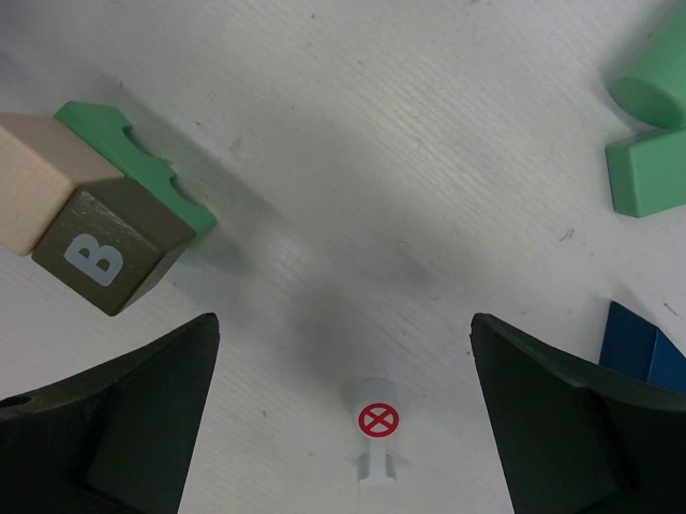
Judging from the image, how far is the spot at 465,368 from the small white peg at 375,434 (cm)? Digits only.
5.1
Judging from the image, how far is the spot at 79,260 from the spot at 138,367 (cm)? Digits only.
4.9
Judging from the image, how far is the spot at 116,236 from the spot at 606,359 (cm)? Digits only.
20.2
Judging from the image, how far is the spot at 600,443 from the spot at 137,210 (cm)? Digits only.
13.2
